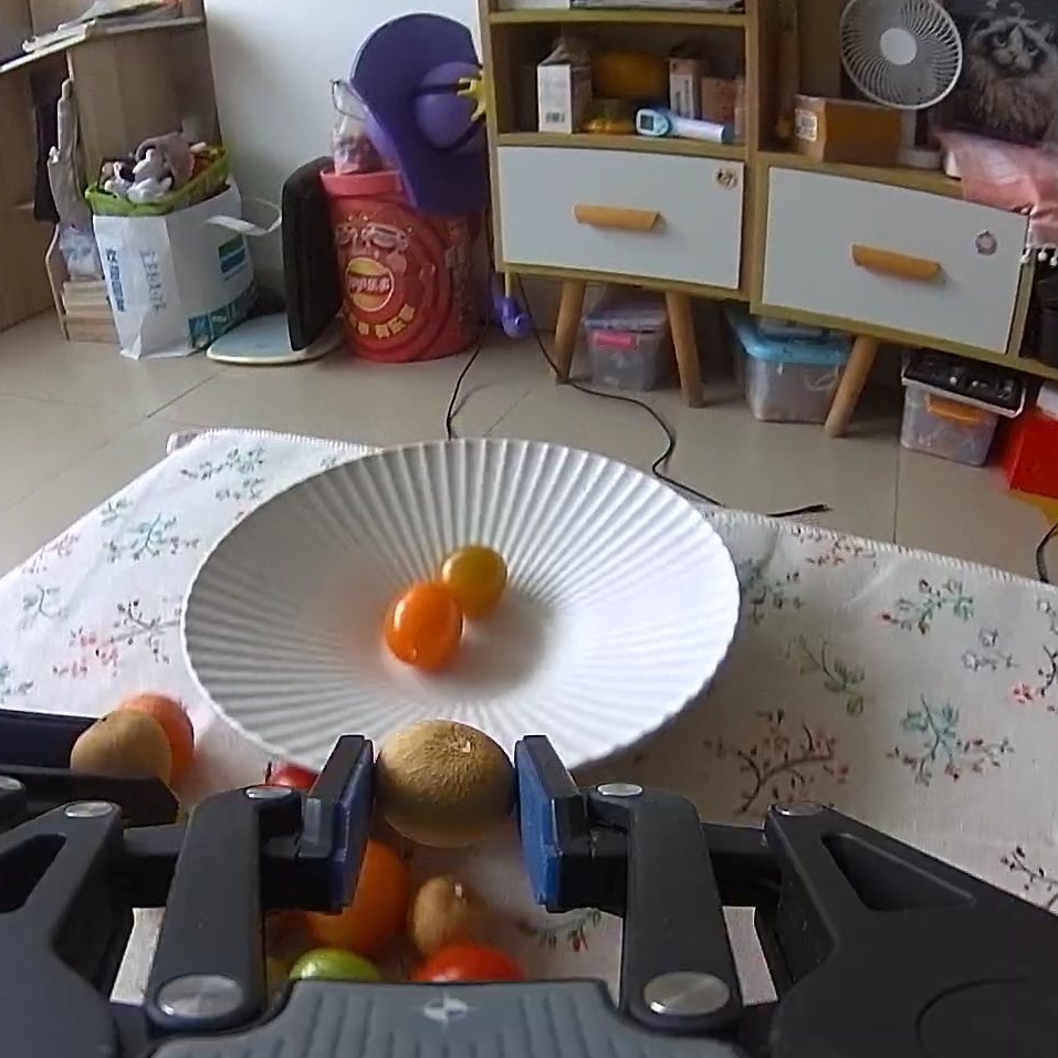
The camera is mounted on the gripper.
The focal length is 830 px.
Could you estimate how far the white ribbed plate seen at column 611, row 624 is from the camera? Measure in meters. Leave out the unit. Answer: 0.307
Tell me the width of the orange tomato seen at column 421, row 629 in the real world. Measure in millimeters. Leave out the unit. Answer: 28
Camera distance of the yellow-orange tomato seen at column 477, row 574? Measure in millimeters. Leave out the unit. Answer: 326
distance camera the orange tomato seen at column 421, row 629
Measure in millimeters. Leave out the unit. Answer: 303
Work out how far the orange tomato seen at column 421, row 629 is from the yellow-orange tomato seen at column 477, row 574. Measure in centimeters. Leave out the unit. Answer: 3.7
